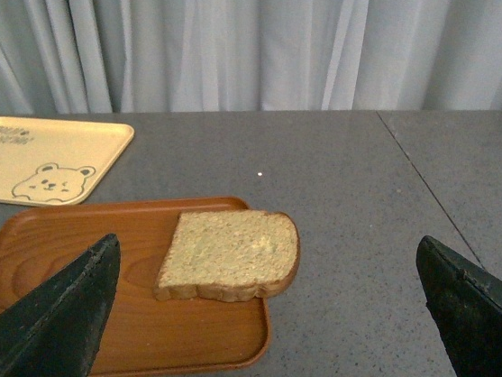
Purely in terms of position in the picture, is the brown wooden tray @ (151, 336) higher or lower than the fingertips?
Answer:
Lower.
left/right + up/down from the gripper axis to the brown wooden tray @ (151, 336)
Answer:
Left: 8.8 cm, down: 22.9 cm.
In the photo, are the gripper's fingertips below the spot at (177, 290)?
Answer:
No.
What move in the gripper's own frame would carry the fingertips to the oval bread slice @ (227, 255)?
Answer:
Left: 2.0 cm, down: 19.5 cm, forward: 19.6 cm.
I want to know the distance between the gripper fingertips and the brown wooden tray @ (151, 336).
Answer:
27.6 cm.
